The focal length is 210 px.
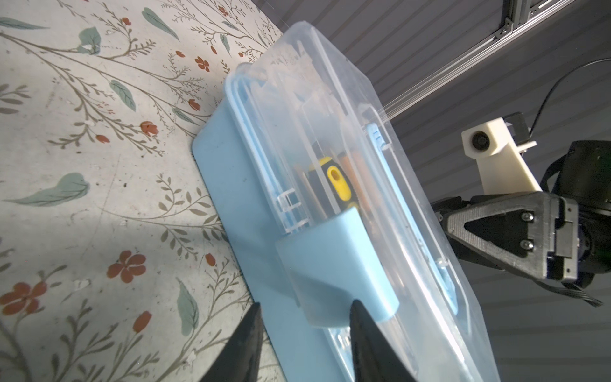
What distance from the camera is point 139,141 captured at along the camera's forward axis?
152 millimetres

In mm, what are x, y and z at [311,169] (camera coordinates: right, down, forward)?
(3, -12, 127)

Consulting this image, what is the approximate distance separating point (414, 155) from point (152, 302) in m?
0.778

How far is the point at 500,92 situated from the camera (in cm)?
60.3

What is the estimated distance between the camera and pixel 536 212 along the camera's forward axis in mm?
171

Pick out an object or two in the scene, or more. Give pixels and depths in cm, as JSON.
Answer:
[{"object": "box", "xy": [231, 185], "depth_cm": 15.7}]

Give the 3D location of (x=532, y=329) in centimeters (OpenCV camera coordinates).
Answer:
(52.3, 29.9, 49.5)

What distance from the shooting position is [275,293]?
15.1 centimetres

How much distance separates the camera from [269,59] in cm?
12.9

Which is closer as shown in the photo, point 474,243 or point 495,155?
point 474,243

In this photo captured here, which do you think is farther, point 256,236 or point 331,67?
point 256,236

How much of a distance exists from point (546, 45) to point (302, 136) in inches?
32.38

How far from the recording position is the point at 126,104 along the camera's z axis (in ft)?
0.507

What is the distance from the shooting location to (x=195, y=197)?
169 millimetres

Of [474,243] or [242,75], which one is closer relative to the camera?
[242,75]

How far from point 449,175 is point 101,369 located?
30.77 inches

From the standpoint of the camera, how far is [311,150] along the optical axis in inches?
4.94

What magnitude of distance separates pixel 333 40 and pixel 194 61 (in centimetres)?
42.8
